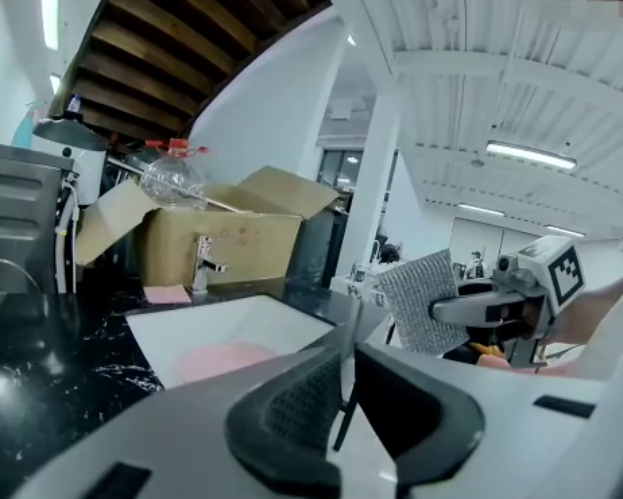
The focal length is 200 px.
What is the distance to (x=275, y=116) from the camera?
4.287ft

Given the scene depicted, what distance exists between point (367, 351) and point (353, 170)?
3.94 m

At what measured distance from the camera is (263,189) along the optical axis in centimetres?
109.9

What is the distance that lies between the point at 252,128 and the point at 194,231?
124.1 centimetres

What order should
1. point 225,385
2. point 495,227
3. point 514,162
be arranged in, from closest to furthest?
point 225,385 → point 514,162 → point 495,227

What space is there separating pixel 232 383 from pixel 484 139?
11.407ft

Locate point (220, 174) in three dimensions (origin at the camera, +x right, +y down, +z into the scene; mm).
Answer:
(-778, -618, 1619)

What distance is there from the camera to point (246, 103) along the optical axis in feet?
4.99

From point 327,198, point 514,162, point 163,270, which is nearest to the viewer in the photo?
point 163,270

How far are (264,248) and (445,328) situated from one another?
0.69 metres

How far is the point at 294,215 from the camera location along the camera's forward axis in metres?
0.93

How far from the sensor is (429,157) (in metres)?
2.95

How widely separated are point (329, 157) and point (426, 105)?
2.23m

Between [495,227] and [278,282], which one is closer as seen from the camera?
[278,282]

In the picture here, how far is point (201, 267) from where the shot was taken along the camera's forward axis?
21.86 inches

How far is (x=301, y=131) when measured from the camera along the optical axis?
1176mm

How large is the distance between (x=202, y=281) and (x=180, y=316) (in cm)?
12.6

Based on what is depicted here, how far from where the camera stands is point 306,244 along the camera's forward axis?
1.50 m

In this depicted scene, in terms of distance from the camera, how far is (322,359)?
92mm

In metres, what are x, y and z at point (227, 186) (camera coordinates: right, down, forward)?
(-0.492, -0.356, 1.129)

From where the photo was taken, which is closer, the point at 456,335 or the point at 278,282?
the point at 456,335

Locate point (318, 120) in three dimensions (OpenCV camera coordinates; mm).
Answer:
(28, -833, 1184)

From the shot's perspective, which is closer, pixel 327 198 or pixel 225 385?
pixel 225 385
